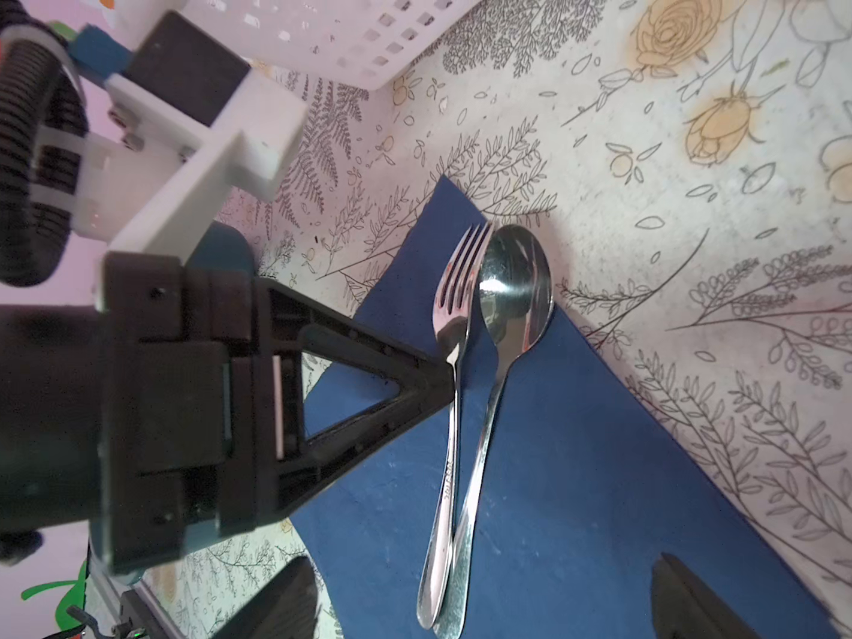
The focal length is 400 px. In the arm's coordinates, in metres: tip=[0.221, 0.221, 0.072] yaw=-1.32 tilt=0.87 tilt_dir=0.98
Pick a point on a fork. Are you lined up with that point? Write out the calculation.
Fork: at (460, 278)
Going straight down, the gripper lands at: (583, 525)
Offset right in the picture ≈ -0.048 m
Offset up in the picture ≈ 0.090 m
Picture right, in the arm's axes = (cos(yaw), sin(yaw)) = (cos(-1.32), sin(-1.32)) = (0.248, -0.969)
Picture up, in the arm's axes = (-sin(yaw), cos(yaw)) = (0.969, 0.248)
Move = offset right * picture right + offset up * picture up = -0.048 * (0.248, -0.969) + 0.090 * (0.969, 0.248) = (0.075, 0.069) m
New position = tip + move = (0.221, 0.221) + (0.075, 0.069) = (0.296, 0.290) m
Length of the move = sqrt(0.075^2 + 0.069^2) = 0.102 m
Lined up (within 0.02 m)? 0.102 >= 0.02, so no
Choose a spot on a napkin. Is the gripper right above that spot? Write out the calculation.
Napkin: at (595, 493)
Going straight down, the gripper lands at: (583, 525)
Offset right in the picture ≈ 0.005 m
Offset up in the picture ≈ 0.011 m
Picture right, in the arm's axes = (cos(yaw), sin(yaw)) = (cos(-1.32), sin(-1.32)) = (0.248, -0.969)
Picture up, in the arm's axes = (-sin(yaw), cos(yaw)) = (0.969, 0.248)
Move = offset right * picture right + offset up * picture up = 0.005 * (0.248, -0.969) + 0.011 * (0.969, 0.248) = (0.012, -0.002) m
New position = tip + move = (0.221, 0.221) + (0.012, -0.002) = (0.233, 0.219) m
Length of the move = sqrt(0.012^2 + (-0.002)^2) = 0.012 m
Lined up (within 0.02 m)? 0.012 < 0.02, so yes
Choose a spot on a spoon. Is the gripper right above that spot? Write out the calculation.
Spoon: at (516, 298)
Going straight down, the gripper lands at: (583, 525)
Offset right in the picture ≈ -0.020 m
Offset up in the picture ≈ 0.077 m
Picture right, in the arm's axes = (cos(yaw), sin(yaw)) = (cos(-1.32), sin(-1.32)) = (0.248, -0.969)
Picture up, in the arm's axes = (-sin(yaw), cos(yaw)) = (0.969, 0.248)
Move = offset right * picture right + offset up * picture up = -0.020 * (0.248, -0.969) + 0.077 * (0.969, 0.248) = (0.070, 0.038) m
New position = tip + move = (0.221, 0.221) + (0.070, 0.038) = (0.291, 0.259) m
Length of the move = sqrt(0.070^2 + 0.038^2) = 0.080 m
Lined up (within 0.02 m)? 0.080 >= 0.02, so no
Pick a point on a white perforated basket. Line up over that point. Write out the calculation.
White perforated basket: at (352, 41)
Going straight down, the gripper lands at: (583, 525)
Offset right in the picture ≈ -0.088 m
Offset up in the picture ≈ 0.196 m
Picture right, in the arm's axes = (cos(yaw), sin(yaw)) = (cos(-1.32), sin(-1.32)) = (0.248, -0.969)
Picture up, in the arm's axes = (-sin(yaw), cos(yaw)) = (0.969, 0.248)
Move = offset right * picture right + offset up * picture up = -0.088 * (0.248, -0.969) + 0.196 * (0.969, 0.248) = (0.168, 0.134) m
New position = tip + move = (0.221, 0.221) + (0.168, 0.134) = (0.389, 0.355) m
Length of the move = sqrt(0.168^2 + 0.134^2) = 0.215 m
Lined up already (within 0.02 m)? 0.215 >= 0.02, so no
